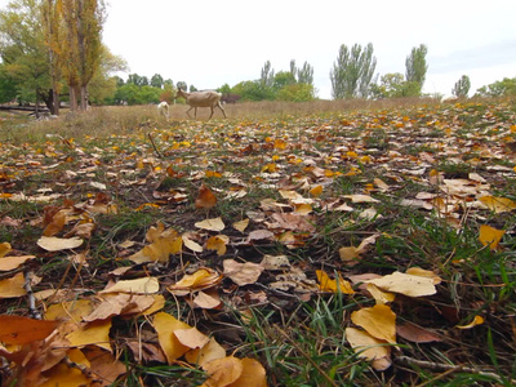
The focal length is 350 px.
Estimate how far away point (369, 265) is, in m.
0.370
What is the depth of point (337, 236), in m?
0.396
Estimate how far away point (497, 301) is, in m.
0.340
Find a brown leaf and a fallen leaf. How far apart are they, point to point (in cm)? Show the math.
Brown leaf: pixel (22, 329), depth ≈ 32.5 cm
Fallen leaf: pixel (405, 284), depth ≈ 34.8 cm
Gap across the image ≈ 37.1 cm
Depth gap = 34.8 - 32.5 = 2.3 cm
Total distance = sqrt(gap across the image^2 + depth gap^2) = sqrt(37.1^2 + 2.3^2) = 37.2 cm
